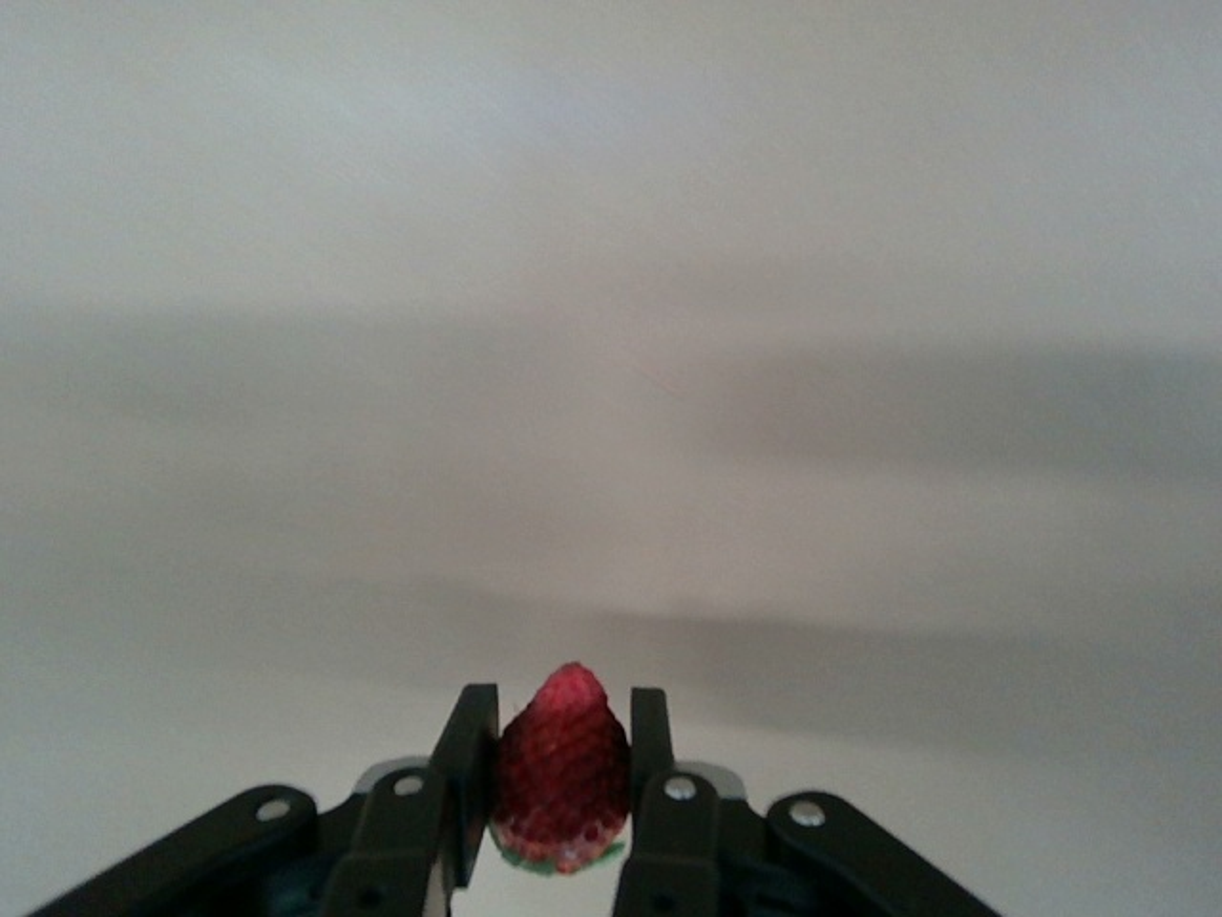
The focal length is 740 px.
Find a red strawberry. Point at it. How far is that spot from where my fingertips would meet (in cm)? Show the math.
Where the fingertips would meet: at (567, 730), depth ≈ 16.4 cm
Red strawberry: at (562, 753), depth ≈ 14.1 cm
Forward = object depth − fingertip depth = 14.1 − 16.4 = -2.3 cm
Right of the fingertips ≈ 0.1 cm
Down from the fingertips ≈ -0.4 cm
Distance = √(forward² + right² + down²) = √((-2.3)² + 0.1² + (-0.4)²) = 2.3 cm
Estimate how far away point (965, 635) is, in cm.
20.2
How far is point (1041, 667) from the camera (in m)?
0.201
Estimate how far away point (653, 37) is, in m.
0.171
